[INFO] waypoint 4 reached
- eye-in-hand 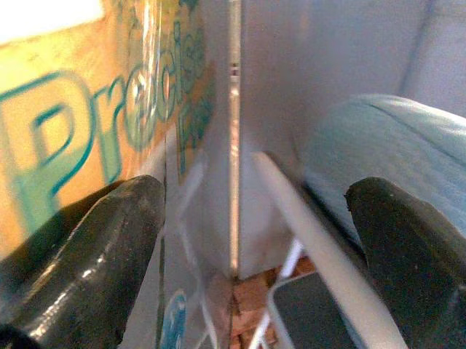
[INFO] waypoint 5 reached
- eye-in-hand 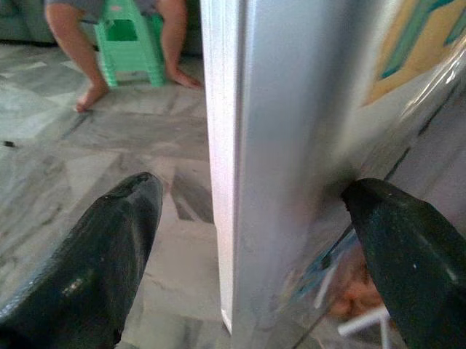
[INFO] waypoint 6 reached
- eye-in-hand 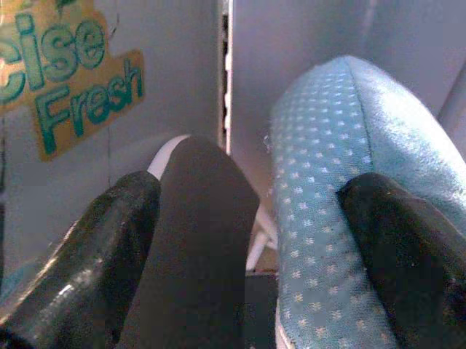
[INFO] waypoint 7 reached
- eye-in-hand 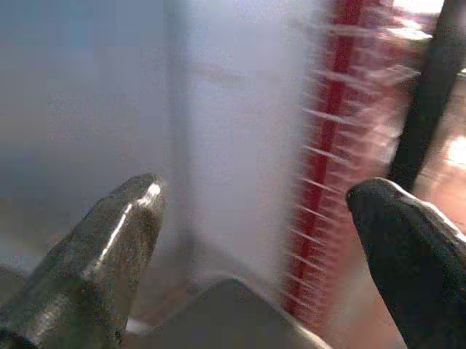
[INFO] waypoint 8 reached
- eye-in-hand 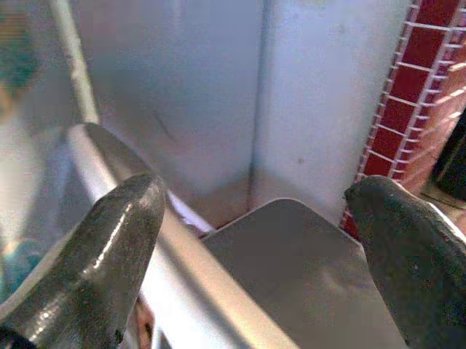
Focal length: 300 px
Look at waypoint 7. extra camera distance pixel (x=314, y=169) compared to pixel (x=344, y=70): 92 mm
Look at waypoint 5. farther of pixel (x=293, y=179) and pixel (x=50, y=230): pixel (x=50, y=230)
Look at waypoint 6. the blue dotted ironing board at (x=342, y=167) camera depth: 113 mm
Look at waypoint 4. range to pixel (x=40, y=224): 72 mm
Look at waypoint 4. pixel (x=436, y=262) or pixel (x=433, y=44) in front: pixel (x=436, y=262)
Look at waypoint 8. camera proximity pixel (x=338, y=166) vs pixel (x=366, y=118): pixel (x=366, y=118)
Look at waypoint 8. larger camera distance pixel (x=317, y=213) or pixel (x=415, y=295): pixel (x=317, y=213)
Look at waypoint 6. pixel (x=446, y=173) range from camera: 111 mm
